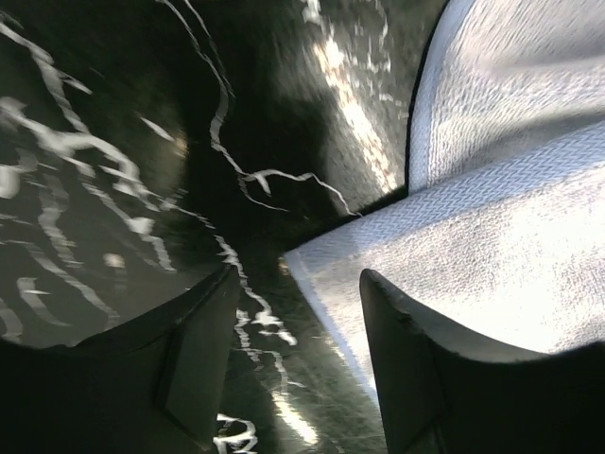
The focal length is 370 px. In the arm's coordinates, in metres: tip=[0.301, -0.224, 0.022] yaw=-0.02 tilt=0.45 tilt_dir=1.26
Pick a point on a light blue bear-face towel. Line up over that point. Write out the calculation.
Light blue bear-face towel: pixel (494, 243)
Spot straight below the gripper: (295, 261)
Error right in the image ~ 0.082 m
Error up in the image ~ 0.013 m
Image right, in the arm's axes = (cos(yaw), sin(yaw)) = (cos(-0.02), sin(-0.02)) = (1.000, -0.020)
Image up, in the arm's axes = (-sin(yaw), cos(yaw)) = (0.020, 1.000)
Move = error right * image right + error up * image up = 0.082 * (1.000, -0.020) + 0.013 * (0.020, 1.000) = (0.082, 0.011) m
Goal = tip + move = (0.301, -0.224) + (0.082, 0.011) = (0.383, -0.213) m
Length of the move = sqrt(0.082**2 + 0.011**2) = 0.083 m
Lined up before the move (within 0.02 m)? 0.083 >= 0.02, so no
